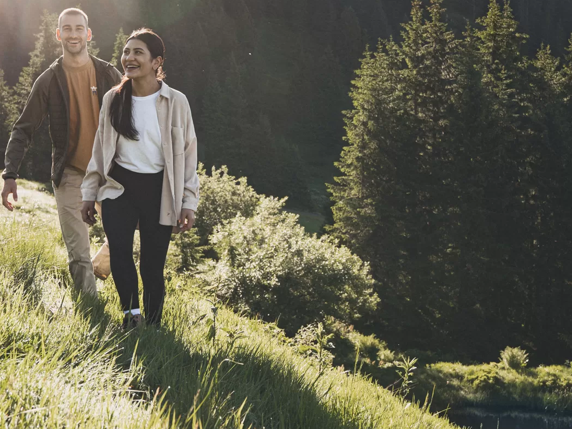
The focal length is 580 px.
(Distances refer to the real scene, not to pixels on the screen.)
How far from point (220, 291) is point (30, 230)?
7367mm

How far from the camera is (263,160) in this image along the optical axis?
57.4 m

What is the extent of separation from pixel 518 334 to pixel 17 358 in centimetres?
2652

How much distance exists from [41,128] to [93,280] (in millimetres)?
38201

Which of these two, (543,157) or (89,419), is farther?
(543,157)

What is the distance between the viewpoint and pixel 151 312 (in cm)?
419

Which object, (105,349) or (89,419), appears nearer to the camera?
(89,419)

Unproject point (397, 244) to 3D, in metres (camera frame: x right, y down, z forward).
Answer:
(4.97, 1.32, 25.74)

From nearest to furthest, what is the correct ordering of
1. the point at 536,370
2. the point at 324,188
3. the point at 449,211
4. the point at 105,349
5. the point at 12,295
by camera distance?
the point at 105,349 → the point at 12,295 → the point at 536,370 → the point at 449,211 → the point at 324,188

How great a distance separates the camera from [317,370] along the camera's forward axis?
3937 mm

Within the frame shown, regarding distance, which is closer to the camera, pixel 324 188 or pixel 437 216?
pixel 437 216

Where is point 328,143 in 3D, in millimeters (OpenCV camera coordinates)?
(5489, -9192, 74717)

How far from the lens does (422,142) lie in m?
26.5

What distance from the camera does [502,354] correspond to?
19320mm

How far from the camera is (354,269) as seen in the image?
17373mm

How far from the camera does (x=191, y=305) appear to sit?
5.07 metres

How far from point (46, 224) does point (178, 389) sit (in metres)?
6.15

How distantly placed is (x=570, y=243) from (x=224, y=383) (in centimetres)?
2594

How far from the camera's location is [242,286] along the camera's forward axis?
1454 centimetres

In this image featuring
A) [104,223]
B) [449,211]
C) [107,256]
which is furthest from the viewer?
[449,211]

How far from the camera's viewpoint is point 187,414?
2.30 metres

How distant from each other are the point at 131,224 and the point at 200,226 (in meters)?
17.0

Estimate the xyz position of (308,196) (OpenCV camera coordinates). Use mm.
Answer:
(2287, -1787, 56532)
